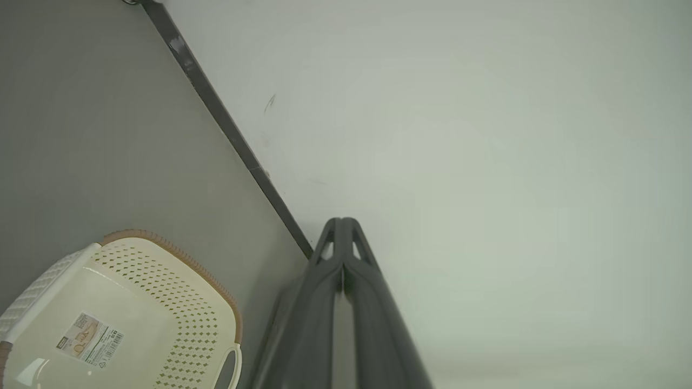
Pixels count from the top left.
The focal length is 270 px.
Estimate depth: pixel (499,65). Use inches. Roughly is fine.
Approximately 15 in.
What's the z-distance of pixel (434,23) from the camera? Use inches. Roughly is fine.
Approximately 14 in.
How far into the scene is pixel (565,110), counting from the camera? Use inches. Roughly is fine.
Approximately 15 in.
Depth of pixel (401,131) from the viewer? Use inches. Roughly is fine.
Approximately 18 in.
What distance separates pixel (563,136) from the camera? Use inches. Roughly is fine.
Approximately 16 in.
